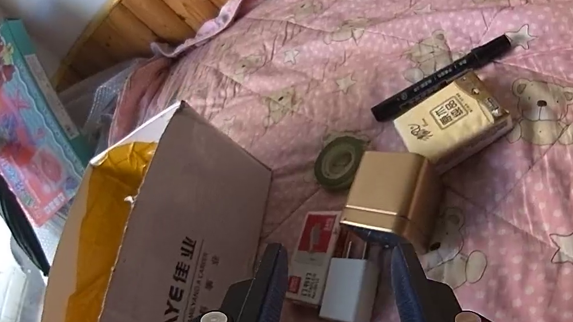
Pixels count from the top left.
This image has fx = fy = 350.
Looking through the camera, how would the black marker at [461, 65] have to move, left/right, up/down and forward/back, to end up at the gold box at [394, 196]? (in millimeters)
69 millimeters left / 100 millimeters down / 67 millimeters back.
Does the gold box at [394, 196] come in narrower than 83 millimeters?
Yes.
